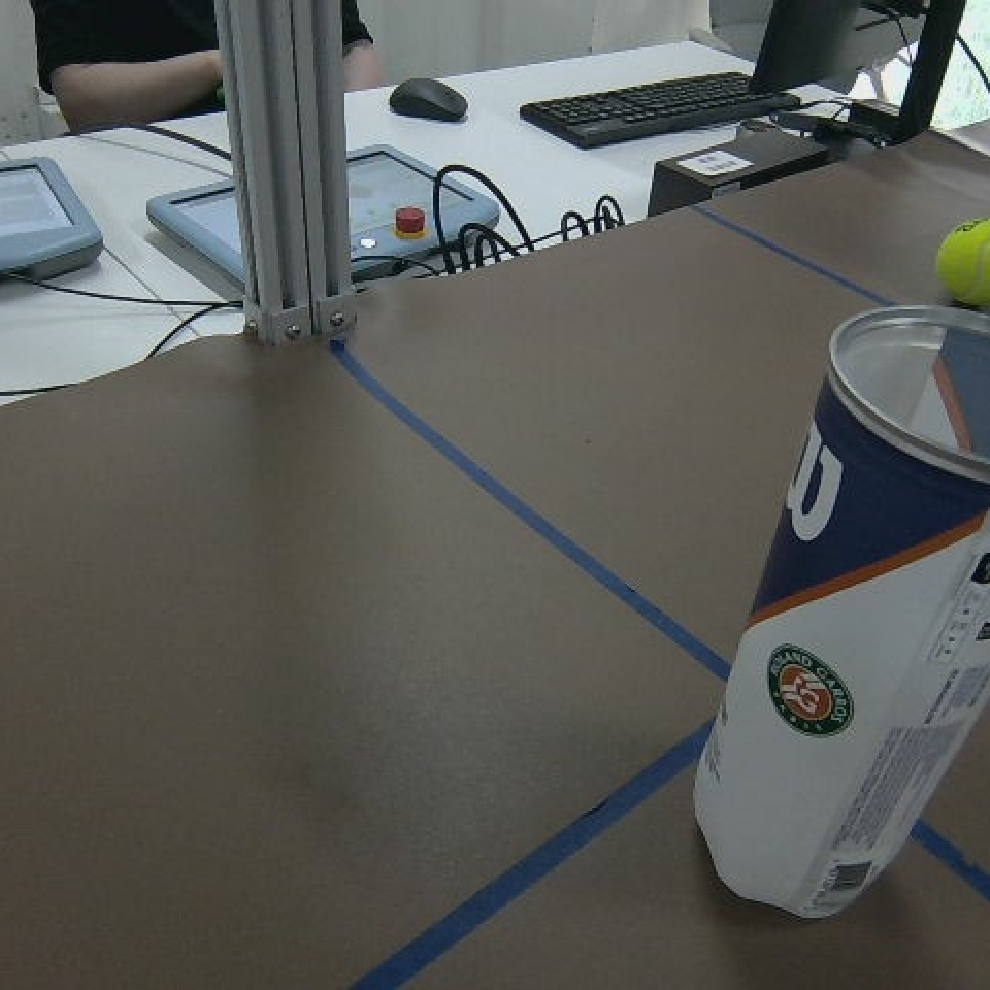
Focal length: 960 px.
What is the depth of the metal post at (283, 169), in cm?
56.4
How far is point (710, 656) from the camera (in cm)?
44.5
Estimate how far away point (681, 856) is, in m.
0.364
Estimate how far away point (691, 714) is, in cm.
41.7
